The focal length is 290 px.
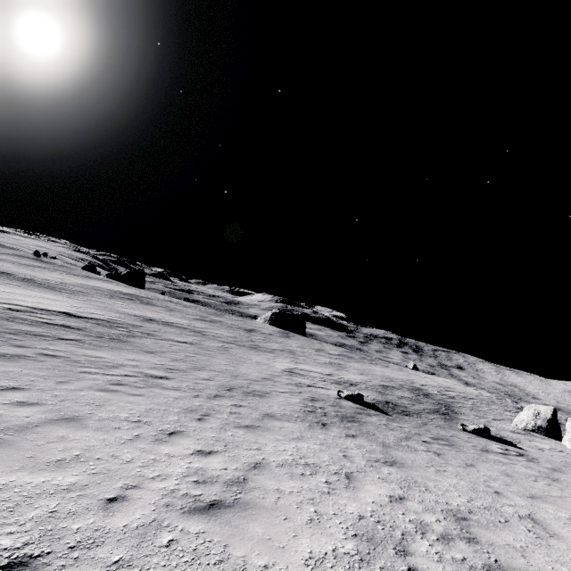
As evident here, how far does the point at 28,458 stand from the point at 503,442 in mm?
19623

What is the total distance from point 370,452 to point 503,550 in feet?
13.5

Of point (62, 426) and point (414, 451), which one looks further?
point (414, 451)

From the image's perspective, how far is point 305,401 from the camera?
44.5 ft

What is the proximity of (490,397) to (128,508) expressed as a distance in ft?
139

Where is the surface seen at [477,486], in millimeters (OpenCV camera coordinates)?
(5256, 5500, 7805)

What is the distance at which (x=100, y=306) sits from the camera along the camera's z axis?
28.6m

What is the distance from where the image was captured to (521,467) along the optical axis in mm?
11000

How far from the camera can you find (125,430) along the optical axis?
620 cm

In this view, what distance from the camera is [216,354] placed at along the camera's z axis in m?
19.8

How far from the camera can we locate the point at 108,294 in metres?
41.4

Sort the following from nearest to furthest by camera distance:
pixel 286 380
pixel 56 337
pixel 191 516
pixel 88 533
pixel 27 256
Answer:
pixel 88 533 → pixel 191 516 → pixel 56 337 → pixel 286 380 → pixel 27 256

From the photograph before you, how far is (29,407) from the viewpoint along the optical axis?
618cm

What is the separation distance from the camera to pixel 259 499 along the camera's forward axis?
15.5 ft

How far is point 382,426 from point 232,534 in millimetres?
10410

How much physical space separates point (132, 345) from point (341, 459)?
1281 centimetres

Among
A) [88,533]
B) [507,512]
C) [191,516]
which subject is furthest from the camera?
[507,512]

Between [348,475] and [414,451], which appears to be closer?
[348,475]

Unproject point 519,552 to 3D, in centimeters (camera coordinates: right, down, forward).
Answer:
(395, 450, 481)

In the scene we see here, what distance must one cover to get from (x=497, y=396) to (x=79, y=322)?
155 feet

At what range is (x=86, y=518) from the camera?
137 inches

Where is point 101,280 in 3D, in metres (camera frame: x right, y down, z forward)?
(-40.35, -1.07, 62.53)
